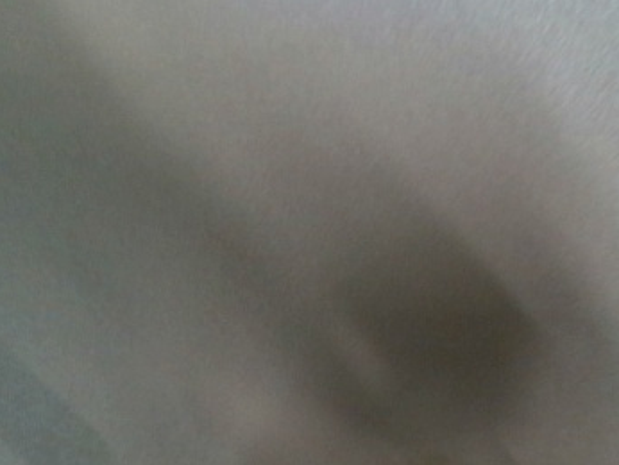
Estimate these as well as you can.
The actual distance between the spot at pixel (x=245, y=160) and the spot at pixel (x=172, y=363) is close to 4.9 centimeters.
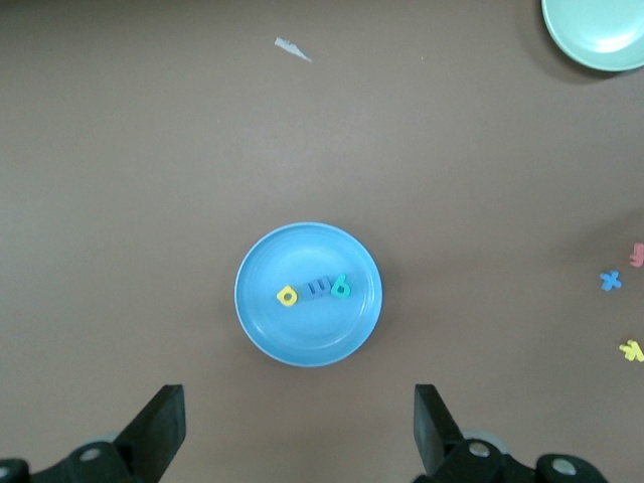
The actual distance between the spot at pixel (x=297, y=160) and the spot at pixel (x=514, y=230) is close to 31.9 centimeters.
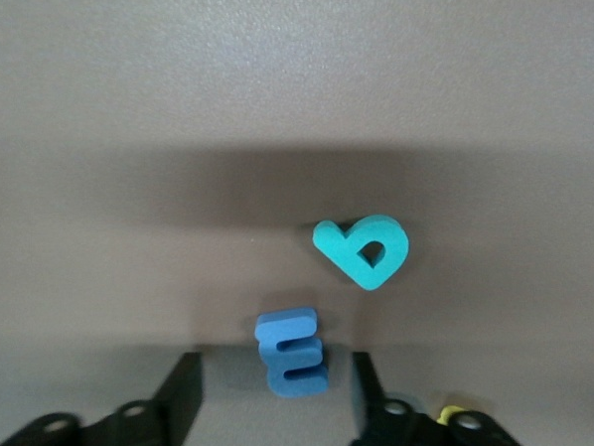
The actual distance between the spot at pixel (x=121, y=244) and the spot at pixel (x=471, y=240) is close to 13.1 centimeters.
